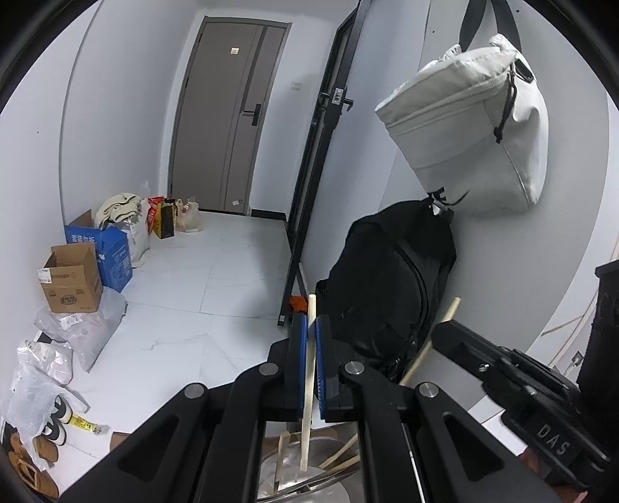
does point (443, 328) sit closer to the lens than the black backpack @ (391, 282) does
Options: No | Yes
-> Yes
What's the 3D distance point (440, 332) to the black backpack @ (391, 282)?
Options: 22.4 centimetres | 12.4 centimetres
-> 22.4 centimetres
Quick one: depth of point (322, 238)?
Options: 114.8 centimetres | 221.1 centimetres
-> 114.8 centimetres
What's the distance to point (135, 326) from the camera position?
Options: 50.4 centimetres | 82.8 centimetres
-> 82.8 centimetres
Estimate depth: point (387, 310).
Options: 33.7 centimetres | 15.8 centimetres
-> 33.7 centimetres
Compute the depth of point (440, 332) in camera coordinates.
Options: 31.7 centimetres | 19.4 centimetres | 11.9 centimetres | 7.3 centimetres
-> 11.9 centimetres
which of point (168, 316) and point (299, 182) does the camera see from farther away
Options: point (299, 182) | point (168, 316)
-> point (299, 182)
